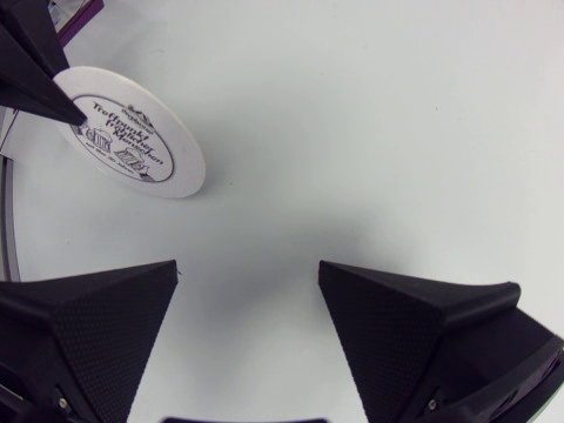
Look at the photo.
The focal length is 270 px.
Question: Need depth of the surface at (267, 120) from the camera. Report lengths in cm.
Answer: I'd estimate 16.2 cm.

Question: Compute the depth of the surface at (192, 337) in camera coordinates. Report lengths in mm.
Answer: Roughly 140 mm.

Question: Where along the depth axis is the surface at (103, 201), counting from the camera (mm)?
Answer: Depth: 184 mm.

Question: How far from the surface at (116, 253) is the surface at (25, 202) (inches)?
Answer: Around 9.1 in, point to point.

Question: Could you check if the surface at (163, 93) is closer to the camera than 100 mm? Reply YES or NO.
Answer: NO

